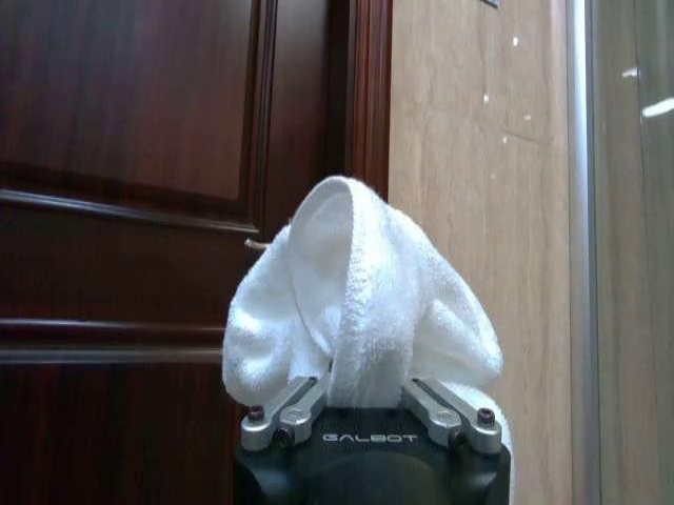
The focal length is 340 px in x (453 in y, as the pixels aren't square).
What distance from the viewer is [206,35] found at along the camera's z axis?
0.62 meters

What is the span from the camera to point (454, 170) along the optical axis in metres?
0.68

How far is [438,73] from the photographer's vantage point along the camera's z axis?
67.6cm

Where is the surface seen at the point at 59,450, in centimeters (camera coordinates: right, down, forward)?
(-41.7, 21.8, 51.3)

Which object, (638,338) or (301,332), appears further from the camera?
(638,338)

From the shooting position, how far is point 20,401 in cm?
50.2

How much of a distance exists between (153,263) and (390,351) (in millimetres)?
529

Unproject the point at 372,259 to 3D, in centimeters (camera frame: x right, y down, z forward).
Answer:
(1.5, 0.1, 16.5)

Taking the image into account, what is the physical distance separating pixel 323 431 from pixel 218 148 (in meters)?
0.56

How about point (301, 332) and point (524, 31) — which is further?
point (524, 31)

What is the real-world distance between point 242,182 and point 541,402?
0.70 m

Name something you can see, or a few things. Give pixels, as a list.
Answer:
- towel (352,300)

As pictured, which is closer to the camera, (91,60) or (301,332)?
(301,332)

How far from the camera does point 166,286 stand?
1.881 ft

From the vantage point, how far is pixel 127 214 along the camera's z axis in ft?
1.85

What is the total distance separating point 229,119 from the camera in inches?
24.57

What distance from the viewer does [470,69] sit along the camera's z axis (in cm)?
70.6

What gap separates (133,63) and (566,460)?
1.03 meters
